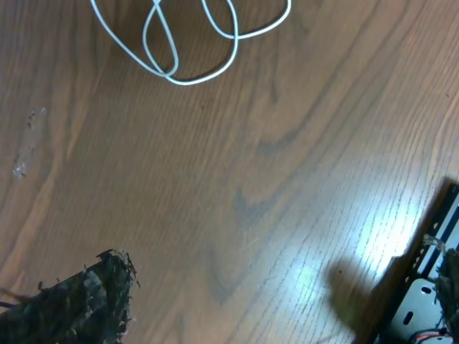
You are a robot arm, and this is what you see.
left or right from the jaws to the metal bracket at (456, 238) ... right
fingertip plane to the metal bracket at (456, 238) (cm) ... 19.9
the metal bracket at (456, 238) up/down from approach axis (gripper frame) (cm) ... 13.1 down
